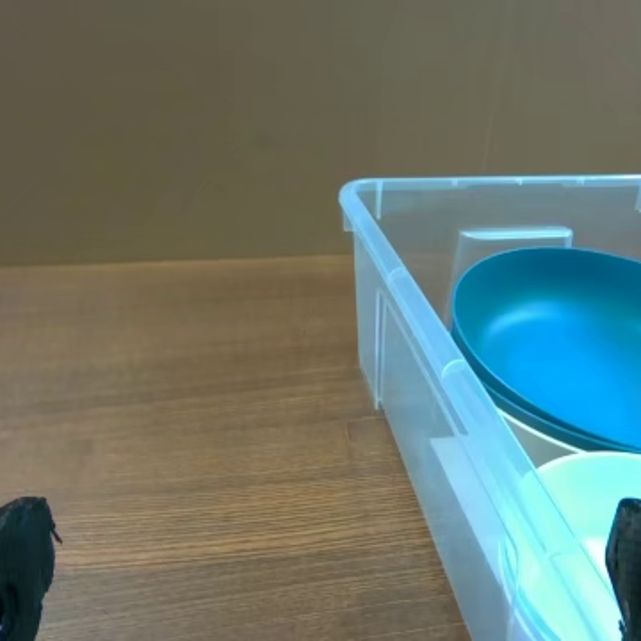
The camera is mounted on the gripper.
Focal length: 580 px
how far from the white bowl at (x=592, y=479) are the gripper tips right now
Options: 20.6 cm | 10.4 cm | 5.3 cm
20.6 cm
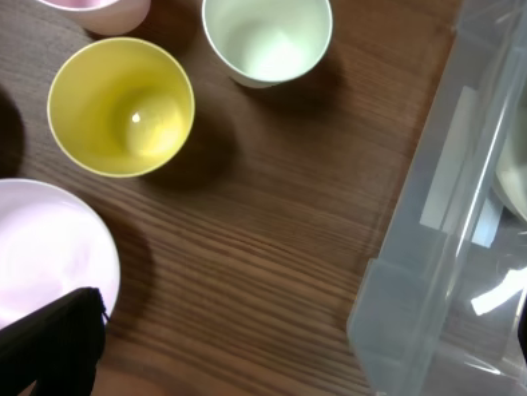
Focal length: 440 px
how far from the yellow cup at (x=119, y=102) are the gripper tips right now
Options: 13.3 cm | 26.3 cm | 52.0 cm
26.3 cm
